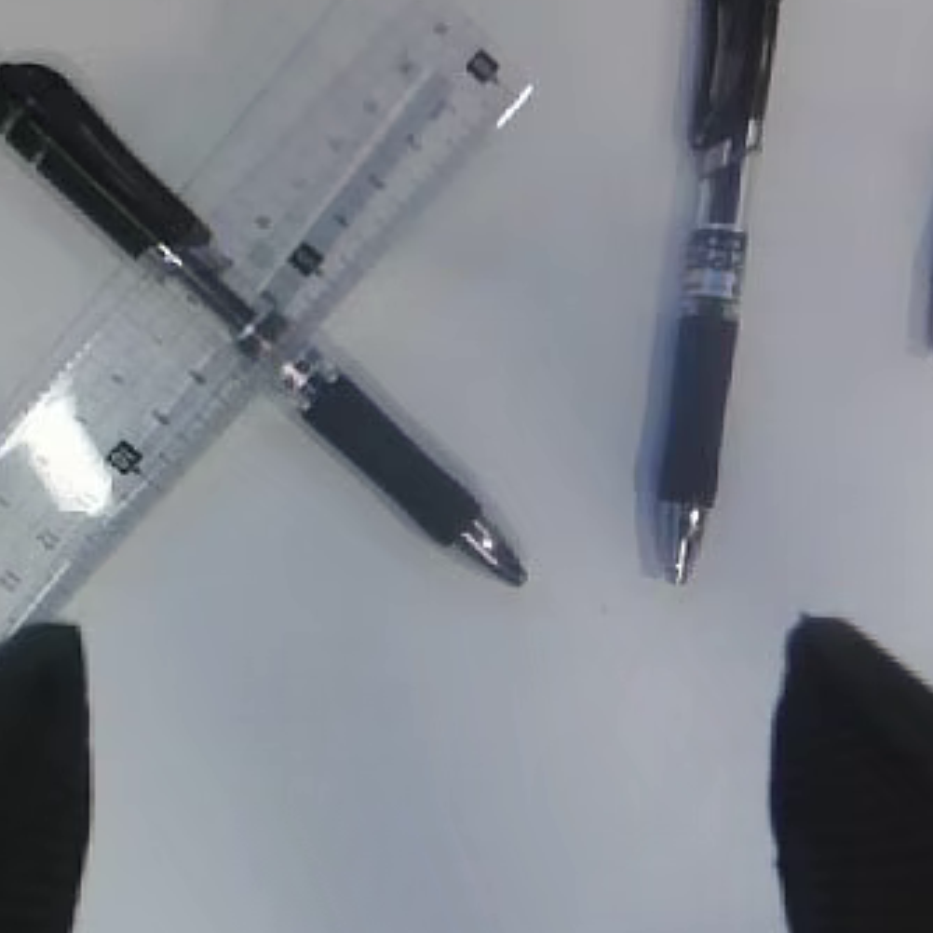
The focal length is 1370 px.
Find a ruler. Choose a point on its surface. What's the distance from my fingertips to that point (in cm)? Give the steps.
Where the fingertips would meet: at (435, 718), depth: about 12.0 cm
Ruler: at (386, 96), depth: about 26.9 cm
Forward = object depth - fingertip depth = 26.9 - 12.0 = 14.9 cm
Right of the fingertips: about -0.7 cm
Down from the fingertips: about -8.2 cm
Straight-line distance = sqrt(forward^2 + right^2 + down^2) = sqrt(14.9^2 + (-0.7)^2 + (-8.2)^2) = 17.0 cm
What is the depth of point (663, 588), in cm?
27.8
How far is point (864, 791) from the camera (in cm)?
9.9
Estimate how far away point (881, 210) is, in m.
0.30
